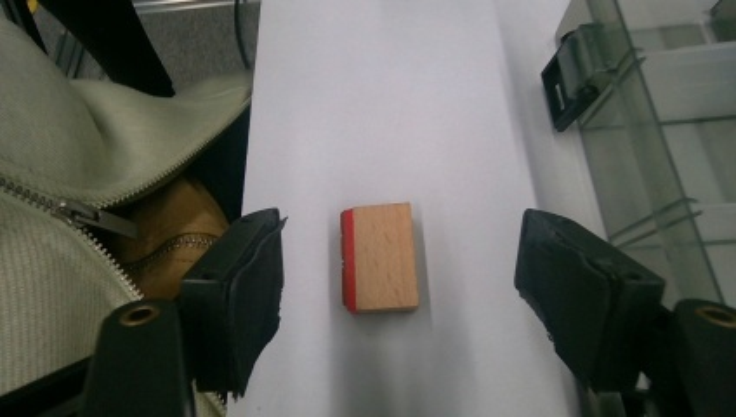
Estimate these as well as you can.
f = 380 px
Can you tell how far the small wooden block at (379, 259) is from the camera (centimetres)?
Roughly 12.5 cm from the viewpoint.
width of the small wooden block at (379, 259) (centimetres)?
I'd estimate 2.4 cm.
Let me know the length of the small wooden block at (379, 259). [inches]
around 1.4 in
